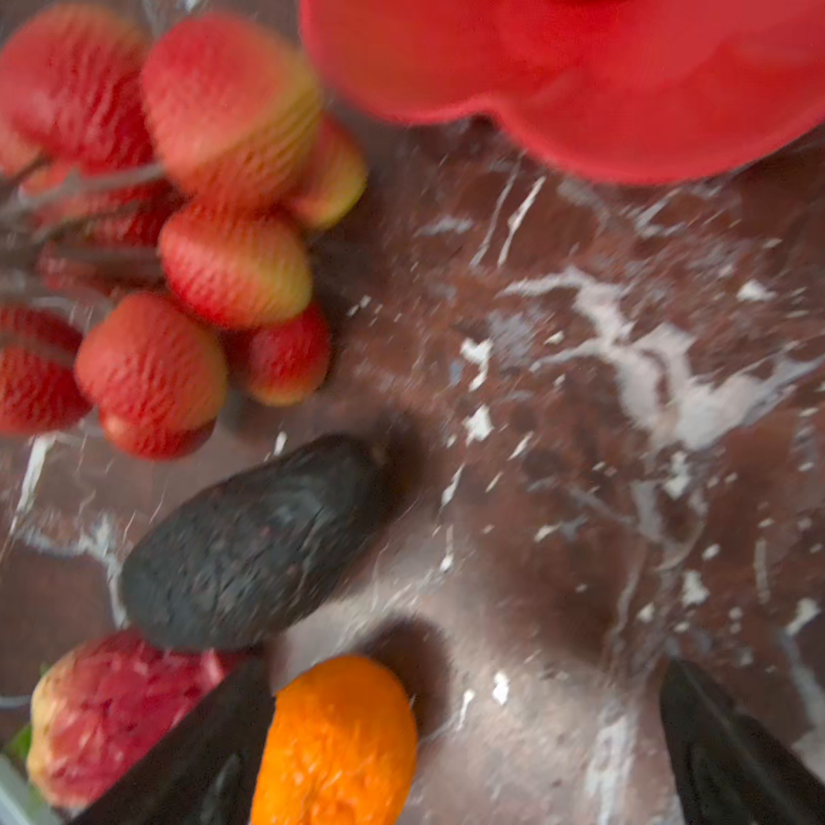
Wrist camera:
1. If tape were laid horizontally from the left edge of the picture, which would it reach using less tape, the dark avocado seen at column 254, row 543 or the red-yellow strawberry-like fruit seen at column 104, row 708?
Options: the red-yellow strawberry-like fruit | the dark avocado
the red-yellow strawberry-like fruit
2. Picture this frame reflected across its vertical center line. On which side of the red-yellow strawberry-like fruit seen at column 104, row 708, right or left, does the dark avocado seen at column 254, row 543 land?
Options: left | right
left
